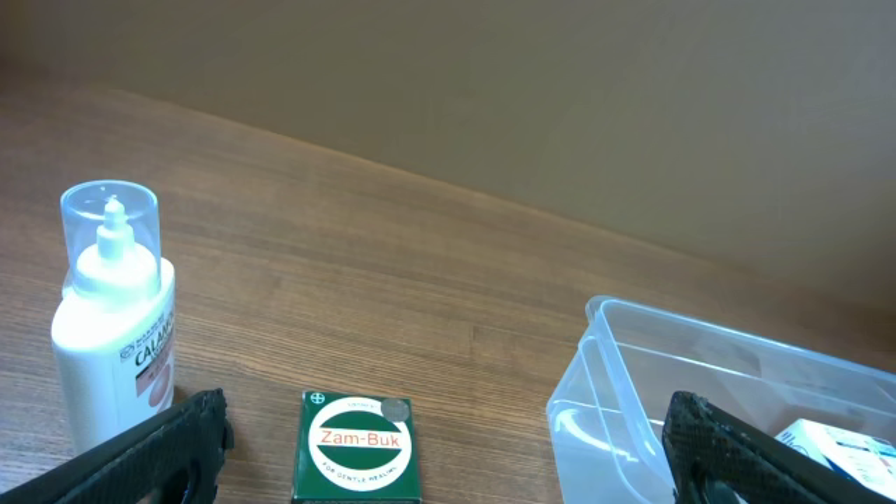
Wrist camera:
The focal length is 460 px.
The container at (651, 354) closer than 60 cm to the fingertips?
yes
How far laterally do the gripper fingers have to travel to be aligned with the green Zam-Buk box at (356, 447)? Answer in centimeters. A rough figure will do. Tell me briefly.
Close to 5 cm to the left.
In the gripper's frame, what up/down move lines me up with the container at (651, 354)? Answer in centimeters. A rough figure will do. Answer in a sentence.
The gripper should go 13 cm down.
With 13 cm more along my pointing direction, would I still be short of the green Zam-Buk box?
no
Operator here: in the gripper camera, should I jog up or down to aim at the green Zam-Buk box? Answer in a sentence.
Head down to aim at the green Zam-Buk box.
